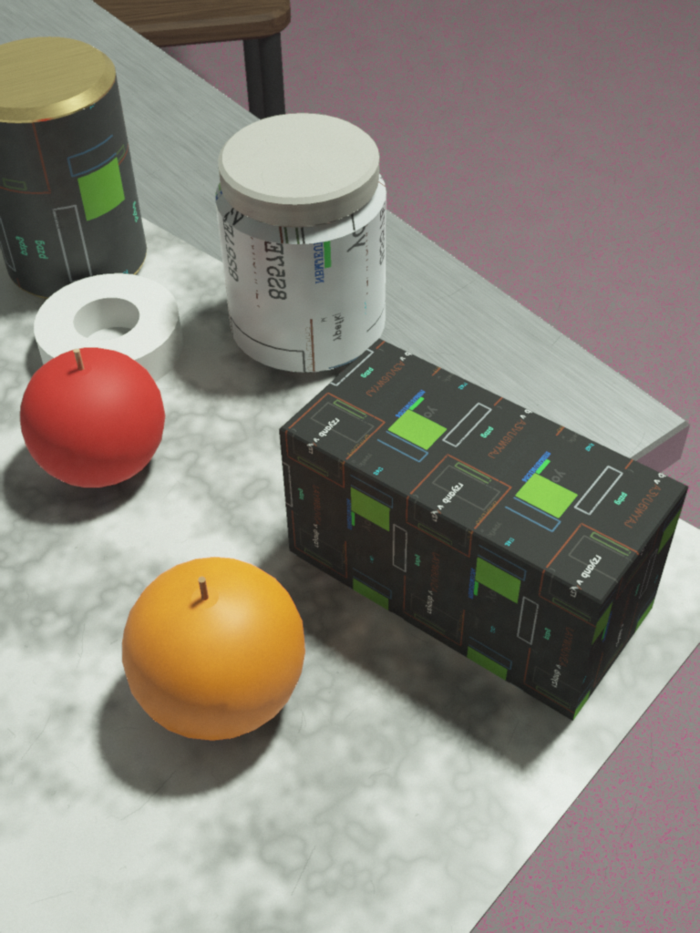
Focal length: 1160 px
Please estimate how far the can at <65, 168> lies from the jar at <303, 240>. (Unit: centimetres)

12.7 centimetres

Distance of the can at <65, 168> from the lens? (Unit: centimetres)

53.6 centimetres

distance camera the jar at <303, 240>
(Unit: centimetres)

49.3 centimetres

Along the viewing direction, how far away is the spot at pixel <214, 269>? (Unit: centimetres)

61.2 centimetres

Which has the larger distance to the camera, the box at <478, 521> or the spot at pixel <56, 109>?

The spot at pixel <56, 109>

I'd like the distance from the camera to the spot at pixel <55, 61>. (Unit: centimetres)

54.3 centimetres

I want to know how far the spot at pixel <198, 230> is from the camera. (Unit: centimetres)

64.0 centimetres

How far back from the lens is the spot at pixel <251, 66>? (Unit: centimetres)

182.1 centimetres

